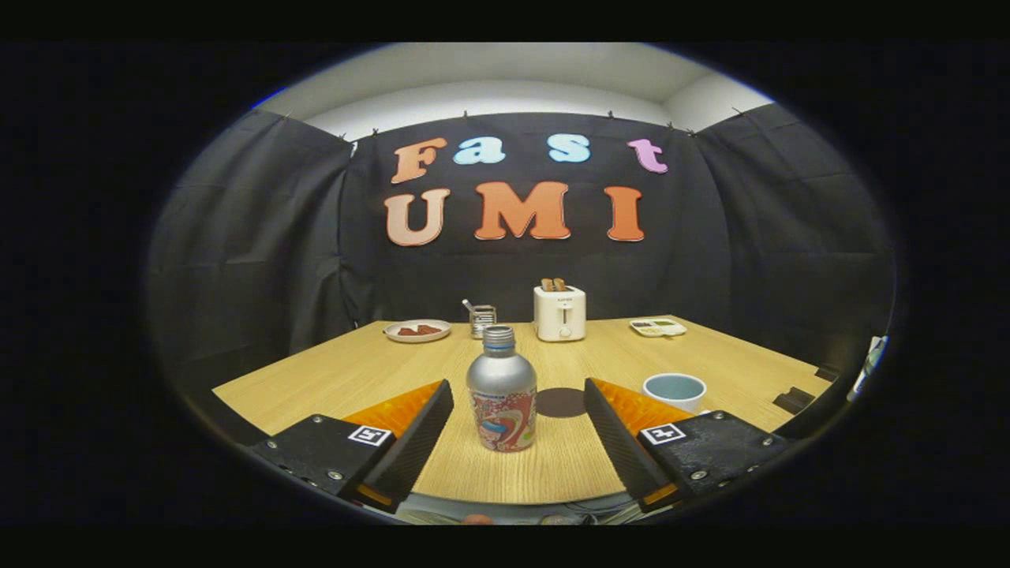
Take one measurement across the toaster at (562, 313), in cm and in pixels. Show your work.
Physical size: about 13.3 cm
Edges: (533, 313), (585, 313)
Apparent size = 585 - 533 = 52 px
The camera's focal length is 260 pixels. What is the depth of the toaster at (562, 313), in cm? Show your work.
Distance = focal length * physical size / apparent size = 260 * 13.3 / 52 = 66.5 cm
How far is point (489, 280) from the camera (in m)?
0.902
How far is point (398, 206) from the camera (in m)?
0.887
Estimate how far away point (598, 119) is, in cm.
80.6
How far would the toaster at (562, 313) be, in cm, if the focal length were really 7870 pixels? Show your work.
Distance = focal length * physical size / apparent size = 7870 * 13.3 / 52 = 2012.9 cm
